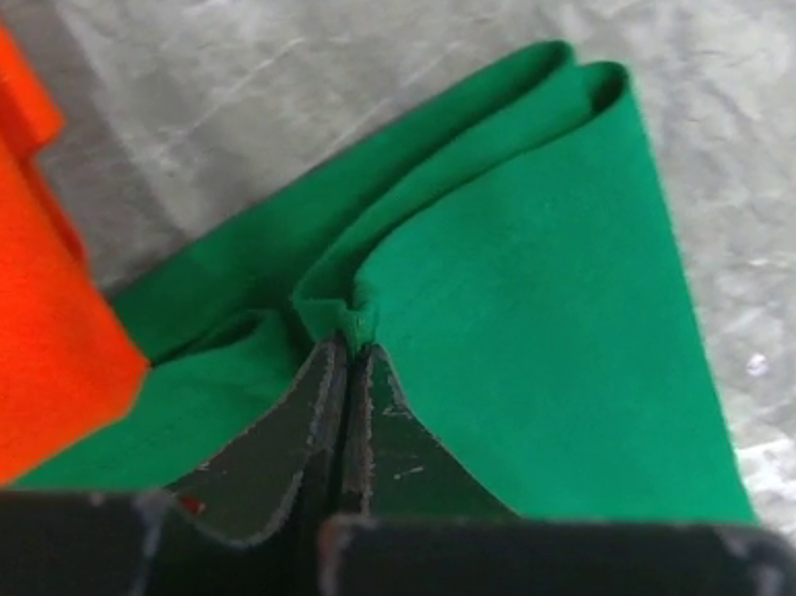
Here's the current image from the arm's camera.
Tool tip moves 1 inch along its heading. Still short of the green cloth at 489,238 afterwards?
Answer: Yes
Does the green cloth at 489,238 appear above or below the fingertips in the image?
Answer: Above
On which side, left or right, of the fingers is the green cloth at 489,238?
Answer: Right
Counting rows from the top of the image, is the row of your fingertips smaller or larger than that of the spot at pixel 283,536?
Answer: Smaller
